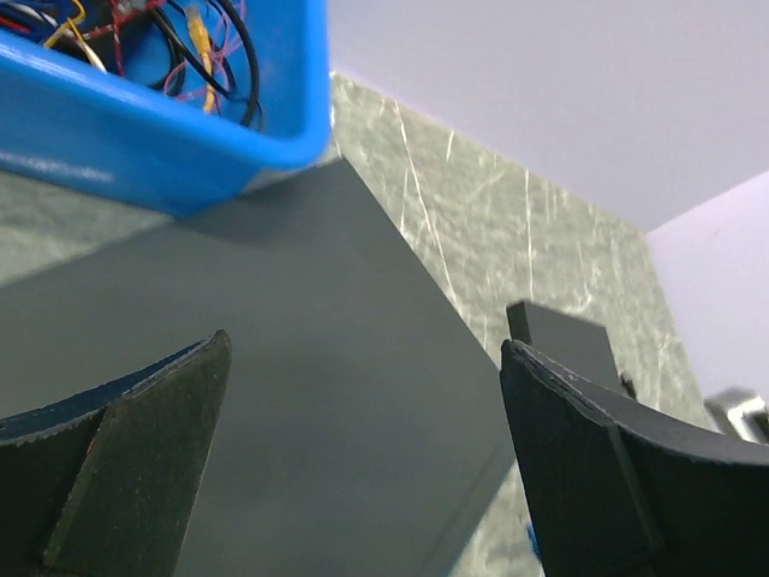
Would the gripper still be short of the blue bin at <84, 129> after advancing 0.3 m in the direction it points?
nope
Please say if the blue bin at <84, 129> is on the left or right of the tool. Reply in plain English.
My answer: left.
